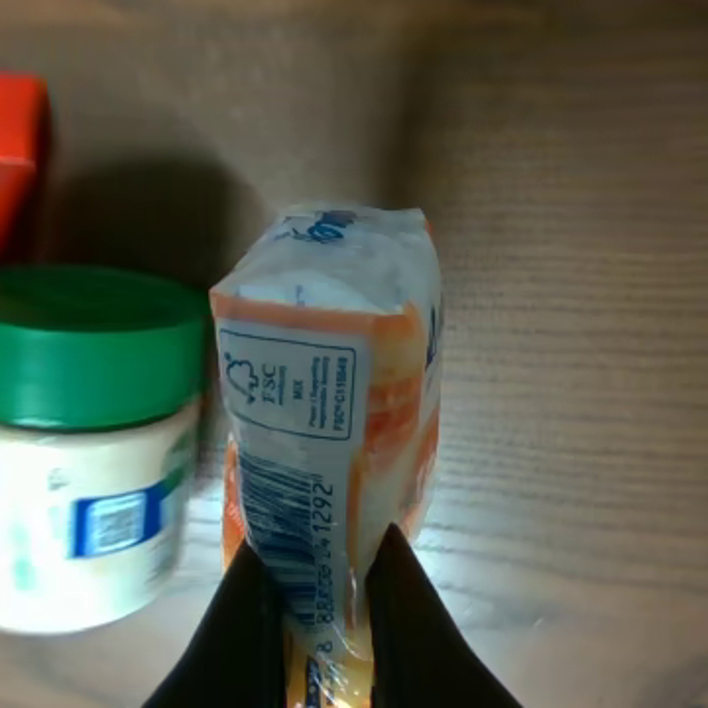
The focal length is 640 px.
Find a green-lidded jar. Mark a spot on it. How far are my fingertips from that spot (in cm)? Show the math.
Where the fingertips would meet: at (307, 586), depth ~ 9.5 cm
Green-lidded jar: at (71, 341), depth ~ 14.2 cm
Ahead = object depth - fingertip depth = 14.2 - 9.5 = 4.7 cm
Right of the fingertips ~ -5.3 cm
Down from the fingertips ~ -3.7 cm
Straight-line distance = sqrt(ahead**2 + right**2 + down**2) = sqrt(4.7**2 + (-5.3)**2 + (-3.7)**2) = 8.0 cm
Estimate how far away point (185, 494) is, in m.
0.178
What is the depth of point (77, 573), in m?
0.151
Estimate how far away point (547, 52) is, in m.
0.164
